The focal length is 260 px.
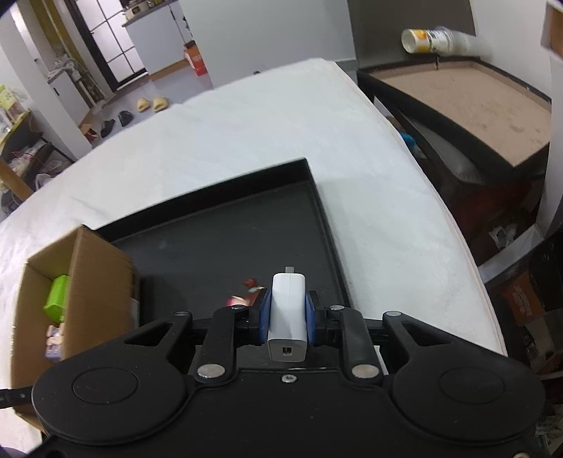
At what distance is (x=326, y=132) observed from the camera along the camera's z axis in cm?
32.1

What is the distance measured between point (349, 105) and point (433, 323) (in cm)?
31.2

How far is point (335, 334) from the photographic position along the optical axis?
9.0 centimetres

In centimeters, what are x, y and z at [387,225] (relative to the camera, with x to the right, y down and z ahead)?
(9.0, -0.7, 23.0)

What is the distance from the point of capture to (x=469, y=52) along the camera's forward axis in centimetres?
41.0

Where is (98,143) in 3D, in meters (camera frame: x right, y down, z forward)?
(-1.447, -0.679, 1.519)

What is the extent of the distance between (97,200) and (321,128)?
0.398 meters

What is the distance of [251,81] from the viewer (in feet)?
1.518

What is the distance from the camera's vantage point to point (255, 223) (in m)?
0.262

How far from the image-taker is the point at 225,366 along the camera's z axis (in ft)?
0.189

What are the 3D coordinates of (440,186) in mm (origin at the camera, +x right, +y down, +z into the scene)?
(203, -62, 306)

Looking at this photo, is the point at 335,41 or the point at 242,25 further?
the point at 335,41

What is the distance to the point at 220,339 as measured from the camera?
0.071m

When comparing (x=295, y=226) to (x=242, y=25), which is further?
(x=242, y=25)

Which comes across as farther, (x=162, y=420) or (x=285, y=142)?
(x=285, y=142)

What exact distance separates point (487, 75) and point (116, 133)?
2.091 metres

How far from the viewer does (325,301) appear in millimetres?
208

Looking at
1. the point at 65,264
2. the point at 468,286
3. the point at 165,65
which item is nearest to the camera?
the point at 468,286

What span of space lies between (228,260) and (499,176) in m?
0.313

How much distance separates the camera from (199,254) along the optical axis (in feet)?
0.843

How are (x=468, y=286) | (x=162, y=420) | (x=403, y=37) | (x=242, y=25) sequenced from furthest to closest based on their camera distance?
(x=242, y=25) → (x=403, y=37) → (x=468, y=286) → (x=162, y=420)

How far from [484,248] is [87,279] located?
24.86 inches

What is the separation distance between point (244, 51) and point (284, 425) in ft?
4.958
